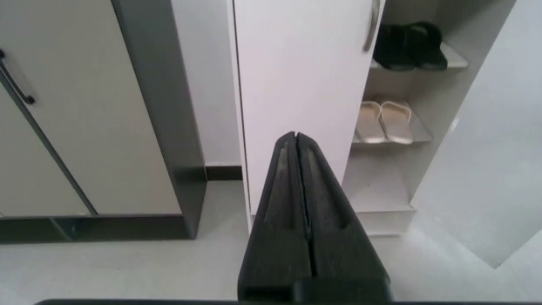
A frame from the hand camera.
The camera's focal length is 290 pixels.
What's the depth to the surface at (x=382, y=57)? Reply in plain English.

Looking through the camera, the surface at (x=382, y=57) is about 59.6 centimeters away.

ok so the surface at (x=120, y=209) and the closed door at pixel (x=300, y=72), which one is further away from the camera in this shot
Reply in plain English.

Of the surface at (x=120, y=209) and the closed door at pixel (x=300, y=72), the camera is farther from the surface at (x=120, y=209).

Which is at less depth: the surface at (x=247, y=58) or the surface at (x=458, y=108)? Reply in plain English.

Looking at the surface at (x=247, y=58) and the surface at (x=458, y=108), the camera sits closer to the surface at (x=247, y=58).

distance camera the surface at (x=111, y=81)
Reply in plain English.

The estimated depth of the surface at (x=111, y=81) from the camera is 54.1 centimeters.

please estimate depth for the surface at (x=206, y=293)
Reply in plain English.

The surface at (x=206, y=293) sits 78.4 centimeters from the camera.

How far is the surface at (x=230, y=189) from me, looking through this camera? Reply in plain English.

In camera coordinates, the surface at (x=230, y=189) has a depth of 106.0 centimeters.

